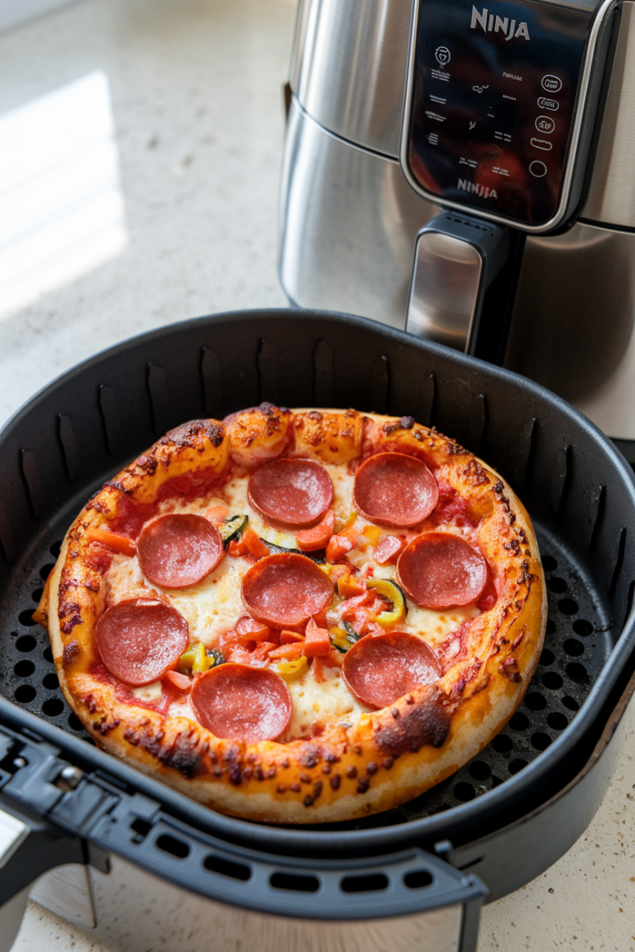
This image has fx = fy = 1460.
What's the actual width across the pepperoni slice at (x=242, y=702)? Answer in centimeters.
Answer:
It measures about 4 centimeters.
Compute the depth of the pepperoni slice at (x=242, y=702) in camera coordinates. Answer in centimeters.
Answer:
59 centimeters, roughly.
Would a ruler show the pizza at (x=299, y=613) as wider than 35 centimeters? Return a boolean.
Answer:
false
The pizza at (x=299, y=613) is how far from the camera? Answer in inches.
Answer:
Its depth is about 24 inches.
